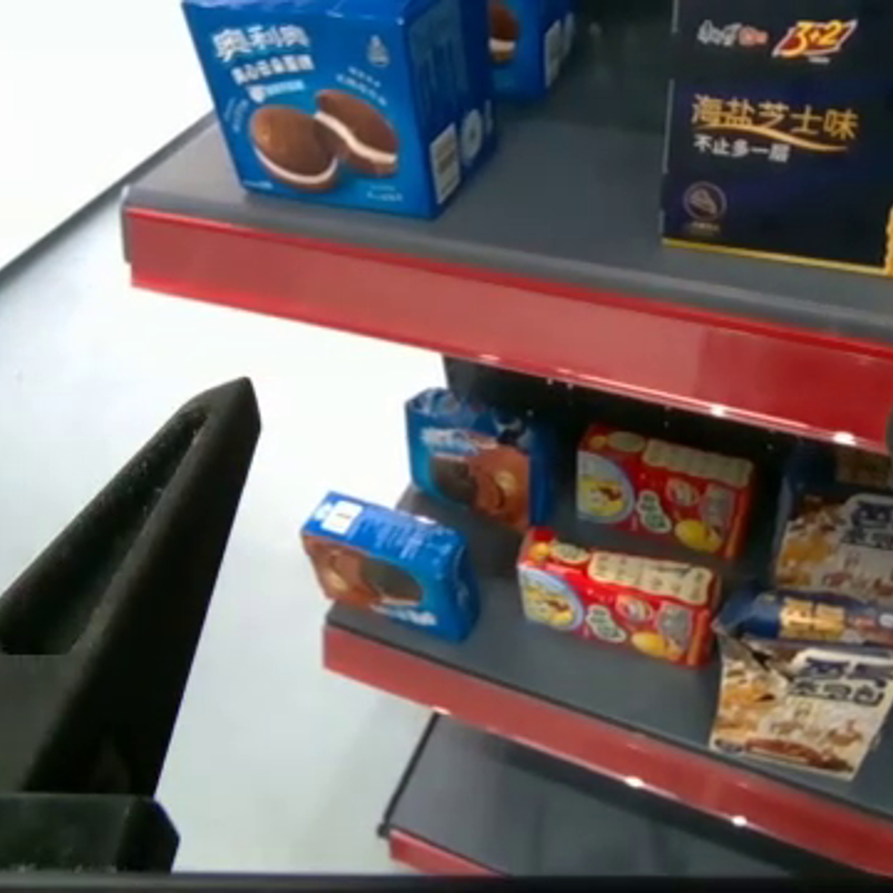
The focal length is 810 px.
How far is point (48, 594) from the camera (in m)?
0.09
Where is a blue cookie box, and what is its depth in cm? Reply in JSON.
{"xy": [390, 50], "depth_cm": 31.3}
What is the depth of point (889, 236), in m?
0.30
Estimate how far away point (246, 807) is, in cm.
102.3
